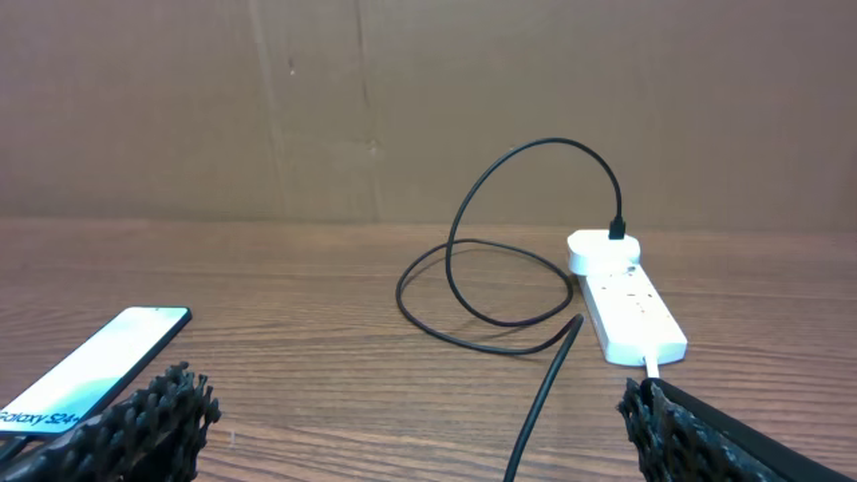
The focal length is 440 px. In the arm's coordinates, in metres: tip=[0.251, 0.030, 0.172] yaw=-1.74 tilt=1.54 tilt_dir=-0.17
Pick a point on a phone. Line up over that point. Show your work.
Phone: at (75, 390)
Where the gripper would land: below the image
Offset right in the image ≈ -0.297 m
Offset up in the image ≈ 0.192 m
Image right, in the arm's axes = (cos(yaw), sin(yaw)) = (cos(-1.74), sin(-1.74)) = (-0.168, -0.986)
Image up, in the arm's axes = (-sin(yaw), cos(yaw)) = (0.986, -0.168)
Move = offset right × image right + offset up × image up = -0.297 × (-0.168, -0.986) + 0.192 × (0.986, -0.168) = (0.239, 0.261) m
Target = tip + move = (0.251, 0.030) + (0.239, 0.261) = (0.490, 0.291) m
Length of the move = √(0.239² + 0.261²) = 0.354 m
Lined up before the move (within 0.02 m)? 0.354 ≥ 0.02, so no
